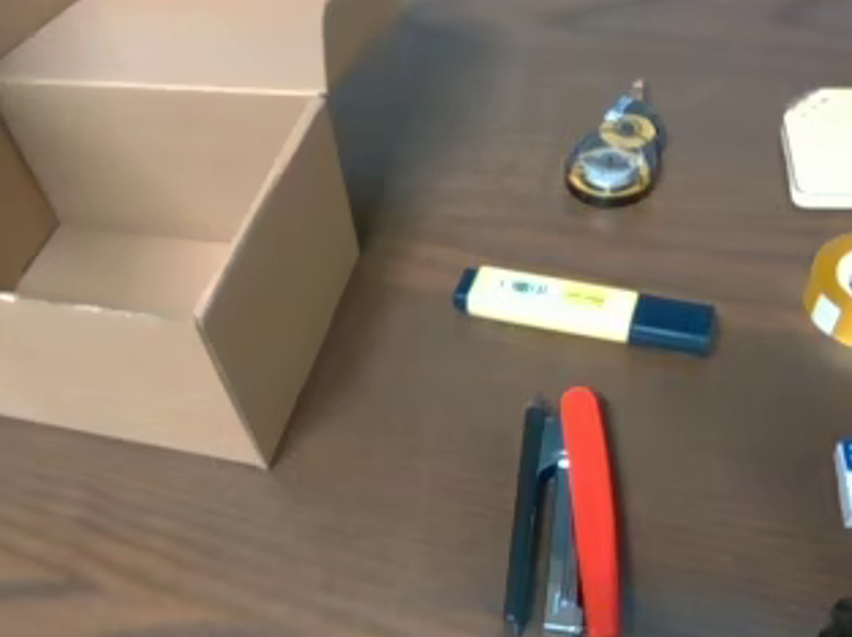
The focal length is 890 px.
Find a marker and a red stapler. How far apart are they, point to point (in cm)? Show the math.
Marker: at (537, 300), depth ≈ 40.3 cm
Red stapler: at (562, 472), depth ≈ 34.2 cm
Difference across the image ≈ 7.0 cm
Depth difference = 40.3 - 34.2 = 6.1 cm
Total distance = √(difference across the image² + depth difference²) = √(7.0² + 6.1²) = 9.3 cm
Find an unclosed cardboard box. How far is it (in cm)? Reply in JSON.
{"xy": [85, 268], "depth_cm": 48.7}
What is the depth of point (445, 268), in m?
0.45
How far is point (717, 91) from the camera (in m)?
0.50
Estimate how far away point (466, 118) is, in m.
0.52
